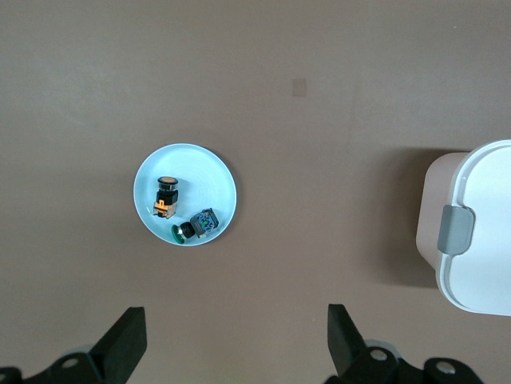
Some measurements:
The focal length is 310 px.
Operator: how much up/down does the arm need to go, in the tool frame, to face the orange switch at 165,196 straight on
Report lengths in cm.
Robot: up by 2.8 cm
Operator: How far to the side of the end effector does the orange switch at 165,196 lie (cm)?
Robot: left by 14.9 cm
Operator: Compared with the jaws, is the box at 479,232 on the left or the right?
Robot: right
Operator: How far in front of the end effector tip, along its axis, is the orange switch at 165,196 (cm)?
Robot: approx. 37.0 cm
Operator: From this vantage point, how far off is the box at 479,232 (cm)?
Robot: approx. 40.7 cm
